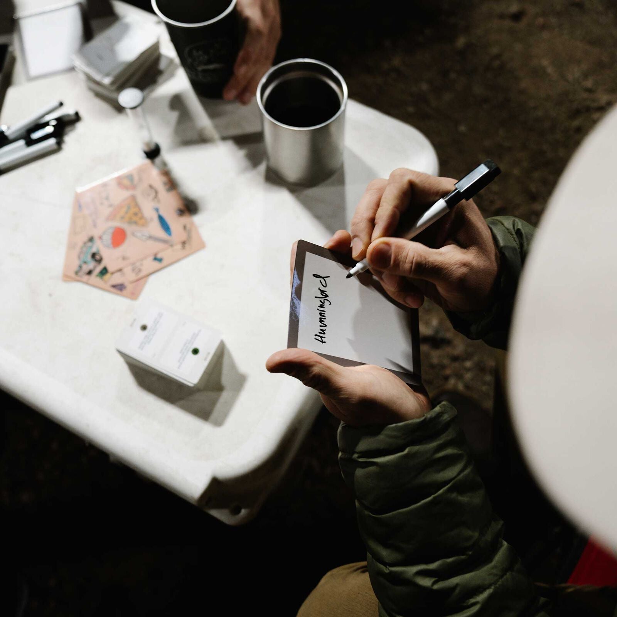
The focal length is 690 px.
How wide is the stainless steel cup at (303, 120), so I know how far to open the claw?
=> 7.5 centimetres.
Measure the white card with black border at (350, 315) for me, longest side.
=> 13.6 centimetres.
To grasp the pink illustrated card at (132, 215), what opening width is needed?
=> 9.8 centimetres.
